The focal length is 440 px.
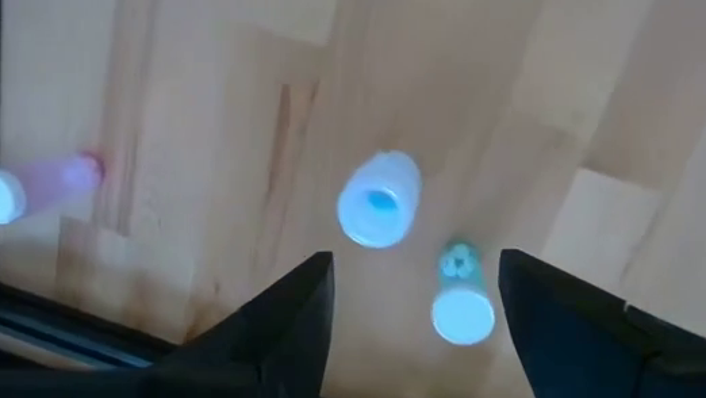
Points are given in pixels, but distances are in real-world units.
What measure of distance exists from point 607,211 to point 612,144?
3.5cm

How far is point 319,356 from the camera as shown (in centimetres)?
8.9

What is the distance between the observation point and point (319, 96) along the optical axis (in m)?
0.234

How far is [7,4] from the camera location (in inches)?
10.30

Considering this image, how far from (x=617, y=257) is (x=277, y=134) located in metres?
0.194

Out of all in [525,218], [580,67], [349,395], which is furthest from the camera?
[349,395]

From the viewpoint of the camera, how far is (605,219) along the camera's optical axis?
0.218 m

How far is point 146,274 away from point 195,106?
117 millimetres

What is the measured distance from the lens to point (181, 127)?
257 mm

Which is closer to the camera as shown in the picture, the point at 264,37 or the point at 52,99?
the point at 264,37

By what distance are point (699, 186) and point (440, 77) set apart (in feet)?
0.457

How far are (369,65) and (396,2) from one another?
3.3cm

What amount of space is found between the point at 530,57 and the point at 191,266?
0.757 ft

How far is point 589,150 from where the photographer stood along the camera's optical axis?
0.693 feet

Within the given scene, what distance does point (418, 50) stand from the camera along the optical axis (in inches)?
8.52

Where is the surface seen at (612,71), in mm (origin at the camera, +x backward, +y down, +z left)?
(-199, -61, -123)

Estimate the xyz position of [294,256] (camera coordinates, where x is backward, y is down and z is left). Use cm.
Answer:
(-26.4, 3.4, 3.5)

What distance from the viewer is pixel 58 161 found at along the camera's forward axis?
25.8 centimetres

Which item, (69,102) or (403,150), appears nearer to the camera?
(403,150)

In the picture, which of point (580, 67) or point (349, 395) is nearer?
point (580, 67)

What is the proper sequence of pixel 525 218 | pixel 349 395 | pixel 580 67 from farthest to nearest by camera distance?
pixel 349 395 > pixel 525 218 > pixel 580 67

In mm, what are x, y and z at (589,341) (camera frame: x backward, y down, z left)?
(-69, 23, -38)

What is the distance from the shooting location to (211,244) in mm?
275
